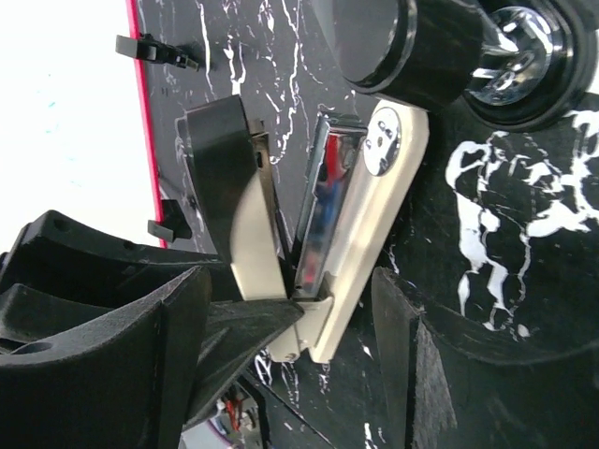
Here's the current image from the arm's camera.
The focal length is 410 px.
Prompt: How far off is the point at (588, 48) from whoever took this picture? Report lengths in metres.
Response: 0.114 m

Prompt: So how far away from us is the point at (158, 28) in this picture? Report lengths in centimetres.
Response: 38.1 cm

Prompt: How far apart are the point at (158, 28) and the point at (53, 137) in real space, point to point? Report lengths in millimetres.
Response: 139 mm

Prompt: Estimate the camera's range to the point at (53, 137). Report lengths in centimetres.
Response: 37.1 cm

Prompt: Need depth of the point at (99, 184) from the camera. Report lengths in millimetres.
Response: 381 mm

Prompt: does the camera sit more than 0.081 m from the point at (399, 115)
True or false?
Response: true

